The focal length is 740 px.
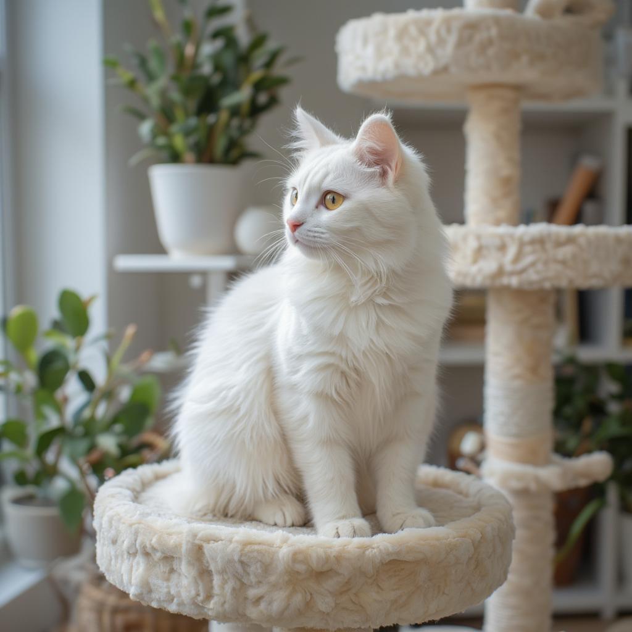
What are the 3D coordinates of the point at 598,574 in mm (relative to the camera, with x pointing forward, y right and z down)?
(2162, 823, 753)

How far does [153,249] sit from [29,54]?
605mm

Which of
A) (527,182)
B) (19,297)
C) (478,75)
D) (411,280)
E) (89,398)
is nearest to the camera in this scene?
(411,280)

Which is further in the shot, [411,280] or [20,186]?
[20,186]

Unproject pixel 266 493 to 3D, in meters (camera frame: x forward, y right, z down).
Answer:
(0.91, -0.06, 0.22)

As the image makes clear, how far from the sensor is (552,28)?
1295 mm

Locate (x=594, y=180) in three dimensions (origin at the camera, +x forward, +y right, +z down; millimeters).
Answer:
(2150, 808, -393)

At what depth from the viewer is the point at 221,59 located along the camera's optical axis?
174cm

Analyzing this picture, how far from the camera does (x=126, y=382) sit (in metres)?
1.76

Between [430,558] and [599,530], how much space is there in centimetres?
157

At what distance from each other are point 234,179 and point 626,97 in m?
1.12

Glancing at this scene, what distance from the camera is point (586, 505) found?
2127mm

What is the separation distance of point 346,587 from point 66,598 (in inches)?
54.4

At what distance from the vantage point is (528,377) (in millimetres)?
1427

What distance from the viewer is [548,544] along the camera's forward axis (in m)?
1.46

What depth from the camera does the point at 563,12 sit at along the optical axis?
1397 mm

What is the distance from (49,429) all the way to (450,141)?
1.53m

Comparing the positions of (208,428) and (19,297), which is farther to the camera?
(19,297)

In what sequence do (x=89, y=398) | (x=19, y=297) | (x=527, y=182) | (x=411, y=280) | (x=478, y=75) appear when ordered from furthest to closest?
1. (x=527, y=182)
2. (x=19, y=297)
3. (x=89, y=398)
4. (x=478, y=75)
5. (x=411, y=280)

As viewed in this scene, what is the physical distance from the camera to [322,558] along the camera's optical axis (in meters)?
0.74

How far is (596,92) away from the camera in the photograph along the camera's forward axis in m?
1.51

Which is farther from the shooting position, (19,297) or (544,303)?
(19,297)

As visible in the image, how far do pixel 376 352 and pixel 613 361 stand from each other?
1460mm
